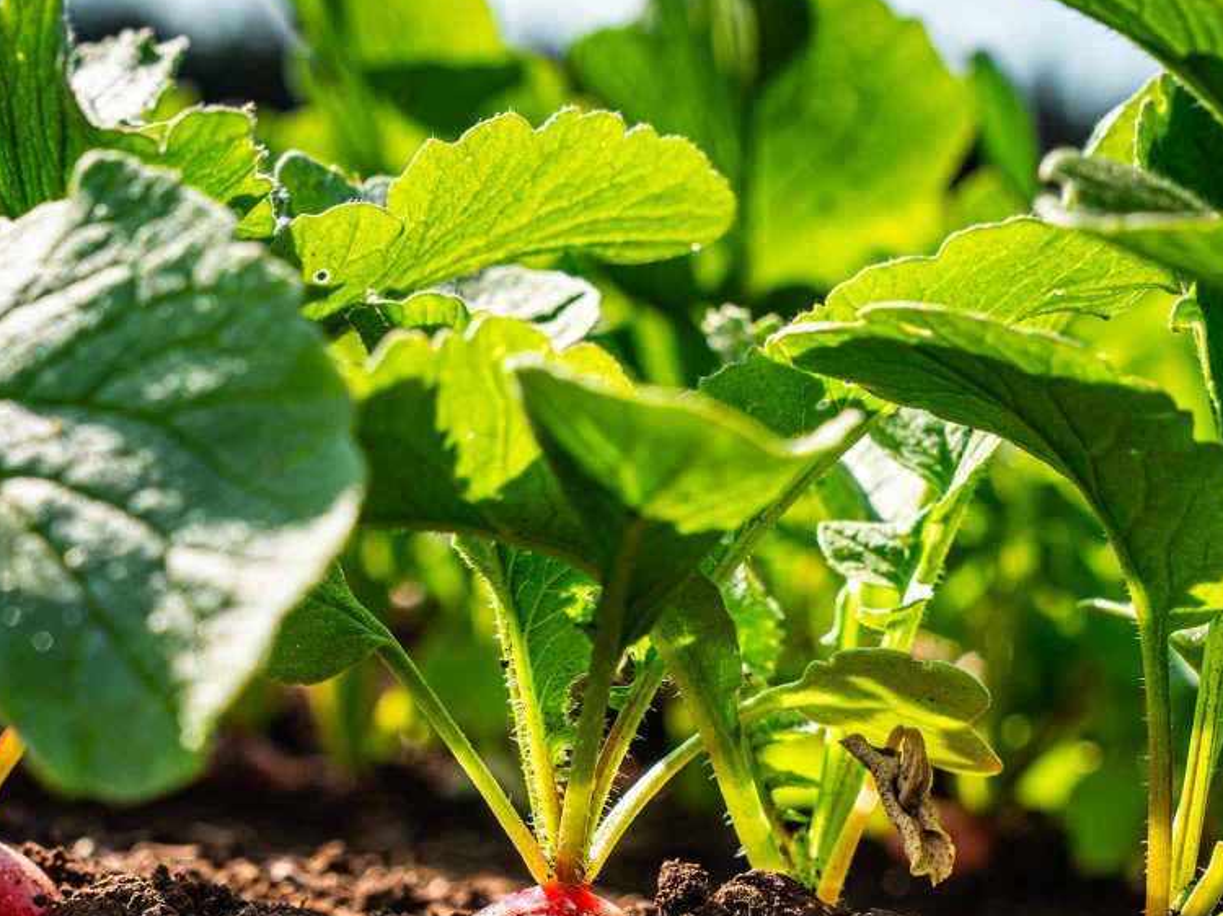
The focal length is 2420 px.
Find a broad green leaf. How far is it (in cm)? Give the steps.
Pixel: (93, 468)
Edges: (39, 209), (152, 791)
Size in pixels = sqrt((152 - 39)^2 + (791 - 209)^2) = 593 px
Real size ≈ 6.3 cm
Depth = focal length * real size / size in pixels = 2420 * 6.3 / 593 = 25.7 cm
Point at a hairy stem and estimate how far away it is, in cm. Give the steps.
Pixel: (596, 713)
Edges: (566, 882), (635, 524)
Size in pixels = sqrt((635 - 566)^2 + (882 - 524)^2) = 365 px
Real size ≈ 4.7 cm
Depth = focal length * real size / size in pixels = 2420 * 4.7 / 365 = 31.2 cm
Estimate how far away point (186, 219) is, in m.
0.27
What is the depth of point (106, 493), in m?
0.26
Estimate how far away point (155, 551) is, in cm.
25.5
